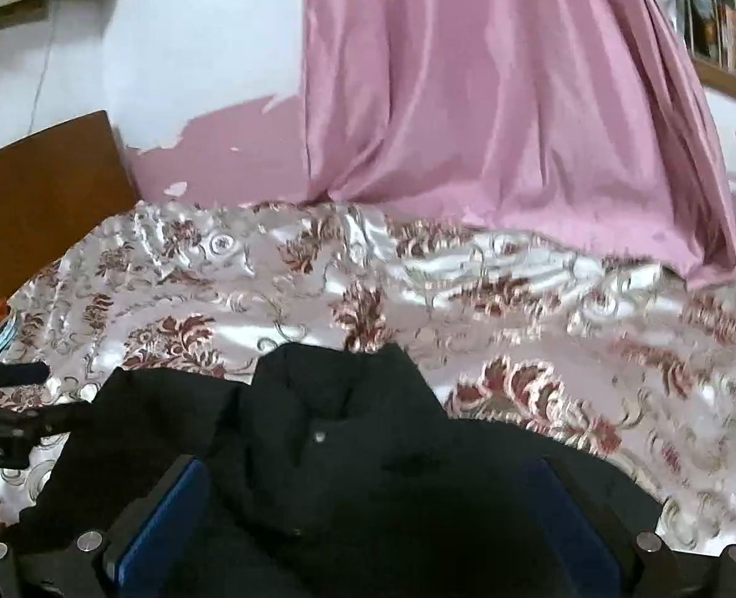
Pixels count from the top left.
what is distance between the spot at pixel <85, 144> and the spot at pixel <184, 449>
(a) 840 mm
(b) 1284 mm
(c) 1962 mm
b
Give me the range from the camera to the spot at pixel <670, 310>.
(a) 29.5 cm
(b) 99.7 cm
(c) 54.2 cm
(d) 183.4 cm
c
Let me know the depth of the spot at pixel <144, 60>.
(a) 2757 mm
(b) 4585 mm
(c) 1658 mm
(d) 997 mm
d
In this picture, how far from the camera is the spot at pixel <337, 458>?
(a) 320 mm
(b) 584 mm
a
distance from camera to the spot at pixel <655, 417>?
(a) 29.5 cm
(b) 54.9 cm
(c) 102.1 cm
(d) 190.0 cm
a
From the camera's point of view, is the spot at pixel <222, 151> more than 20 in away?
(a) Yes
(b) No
a
